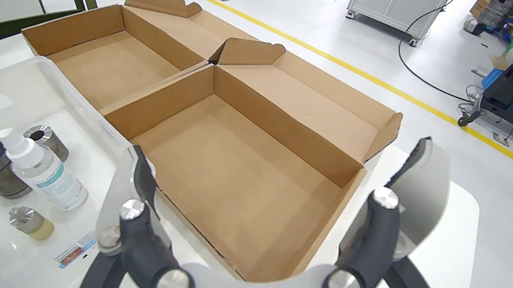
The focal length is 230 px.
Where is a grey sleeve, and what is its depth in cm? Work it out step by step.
Location: (47, 140)
Endpoints: (31, 127), (68, 152)
Span in the image = √((68 − 31)² + (152 − 127)²) = 45 px
Actual span ≈ 5.8 cm
Distance from the camera = focal length × actual span / span in the image = 230 × 5.8 / 45 = 29.6 cm
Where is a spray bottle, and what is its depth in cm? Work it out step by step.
Location: (47, 174)
Endpoints: (25, 182), (54, 153)
Span in the image = √((54 − 25)² + (182 − 153)²) = 41 px
Actual span ≈ 4.1 cm
Distance from the camera = focal length × actual span / span in the image = 230 × 4.1 / 41 = 23.0 cm
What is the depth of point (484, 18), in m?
3.401
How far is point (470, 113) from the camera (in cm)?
168.6
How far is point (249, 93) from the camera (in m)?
0.418
